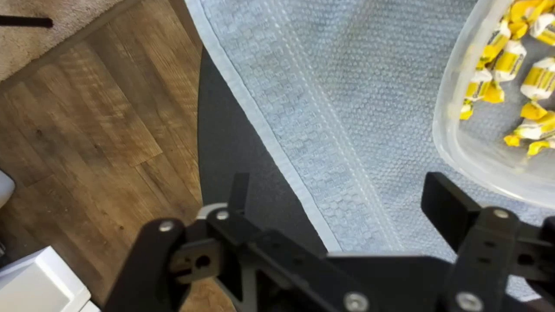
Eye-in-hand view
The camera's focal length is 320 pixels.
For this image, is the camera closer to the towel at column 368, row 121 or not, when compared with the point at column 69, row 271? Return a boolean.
true
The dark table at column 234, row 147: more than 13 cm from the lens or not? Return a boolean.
true
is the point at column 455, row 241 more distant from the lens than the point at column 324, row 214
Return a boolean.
false
